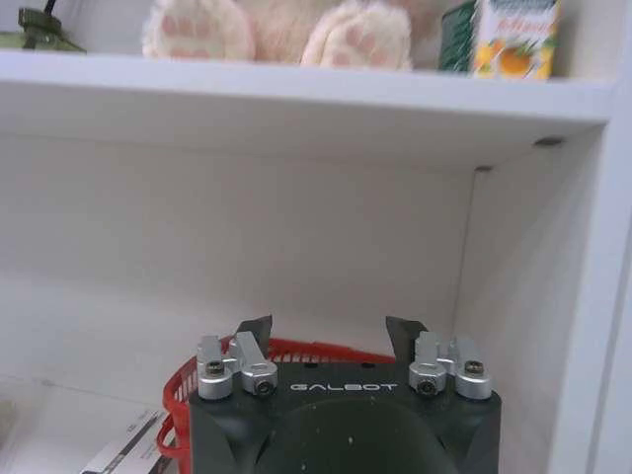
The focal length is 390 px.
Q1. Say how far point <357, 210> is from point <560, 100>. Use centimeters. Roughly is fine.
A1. 26 cm

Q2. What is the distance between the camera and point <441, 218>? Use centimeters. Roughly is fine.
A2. 40 cm

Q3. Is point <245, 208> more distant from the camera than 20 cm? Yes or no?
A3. Yes

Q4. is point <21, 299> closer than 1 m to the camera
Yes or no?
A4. Yes

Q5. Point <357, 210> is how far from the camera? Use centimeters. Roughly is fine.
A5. 42 cm

